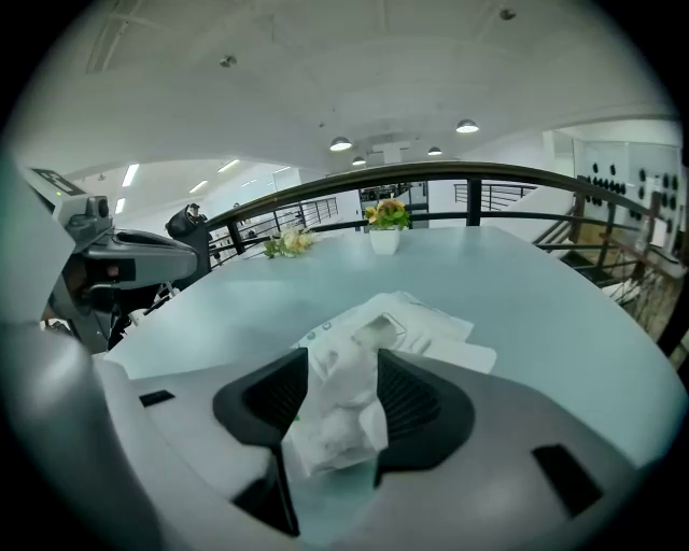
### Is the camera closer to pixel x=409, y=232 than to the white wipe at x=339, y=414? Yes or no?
no

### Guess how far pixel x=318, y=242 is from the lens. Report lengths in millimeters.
approximately 653mm

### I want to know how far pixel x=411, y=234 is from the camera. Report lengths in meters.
approximately 0.545m

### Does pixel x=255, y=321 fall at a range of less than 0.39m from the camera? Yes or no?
yes

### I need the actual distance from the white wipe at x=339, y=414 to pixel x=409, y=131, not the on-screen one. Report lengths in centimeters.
approximately 665.3cm

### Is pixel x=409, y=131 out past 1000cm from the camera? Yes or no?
no

